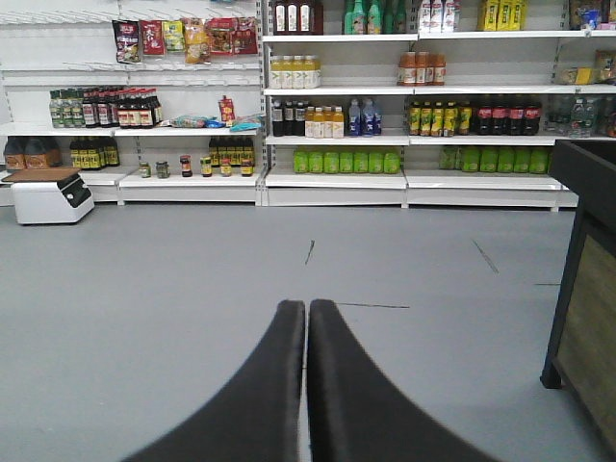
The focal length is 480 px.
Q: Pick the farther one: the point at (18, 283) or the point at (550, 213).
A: the point at (550, 213)
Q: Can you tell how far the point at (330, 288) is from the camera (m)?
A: roughly 2.06 m
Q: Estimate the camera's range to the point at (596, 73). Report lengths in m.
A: roughly 2.90 m
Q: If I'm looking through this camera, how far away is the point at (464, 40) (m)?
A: roughly 2.97 m
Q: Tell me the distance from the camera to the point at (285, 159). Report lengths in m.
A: roughly 3.37 m
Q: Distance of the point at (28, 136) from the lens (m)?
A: roughly 3.26 m
